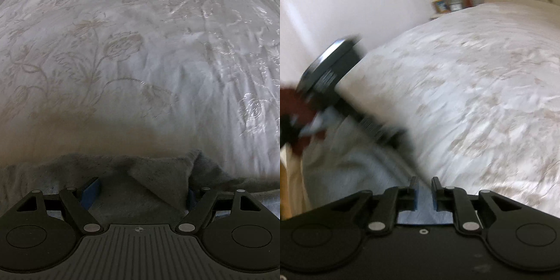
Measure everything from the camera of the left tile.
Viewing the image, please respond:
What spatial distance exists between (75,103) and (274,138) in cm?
23.9

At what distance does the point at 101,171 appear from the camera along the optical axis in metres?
0.137

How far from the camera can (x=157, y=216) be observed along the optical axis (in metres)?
0.127

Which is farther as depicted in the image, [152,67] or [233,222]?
[152,67]

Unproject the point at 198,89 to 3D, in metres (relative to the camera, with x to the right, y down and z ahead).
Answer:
(0.065, -0.056, 0.162)

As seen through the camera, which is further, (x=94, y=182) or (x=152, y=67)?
(x=152, y=67)

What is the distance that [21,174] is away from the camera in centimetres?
13.3

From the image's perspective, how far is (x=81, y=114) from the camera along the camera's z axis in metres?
0.155

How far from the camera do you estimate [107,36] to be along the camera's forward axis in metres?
0.172

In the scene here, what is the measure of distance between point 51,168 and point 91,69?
0.113 metres

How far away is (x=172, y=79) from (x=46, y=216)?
162mm

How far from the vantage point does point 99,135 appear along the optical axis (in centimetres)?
15.4

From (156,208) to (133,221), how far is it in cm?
2.4

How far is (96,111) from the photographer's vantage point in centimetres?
15.5

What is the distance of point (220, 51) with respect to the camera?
0.170m

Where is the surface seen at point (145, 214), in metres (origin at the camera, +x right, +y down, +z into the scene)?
(0.005, 0.064, 0.128)

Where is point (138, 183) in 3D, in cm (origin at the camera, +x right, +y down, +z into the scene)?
(-0.1, 3.7, 13.4)

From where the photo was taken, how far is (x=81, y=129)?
0.508 ft

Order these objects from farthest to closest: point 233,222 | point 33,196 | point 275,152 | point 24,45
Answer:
point 24,45 > point 275,152 > point 33,196 > point 233,222

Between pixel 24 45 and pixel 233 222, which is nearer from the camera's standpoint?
pixel 233 222

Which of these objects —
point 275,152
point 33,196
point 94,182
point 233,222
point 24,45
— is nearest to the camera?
point 233,222

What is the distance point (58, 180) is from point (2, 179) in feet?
0.271

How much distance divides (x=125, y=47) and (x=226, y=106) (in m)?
0.135
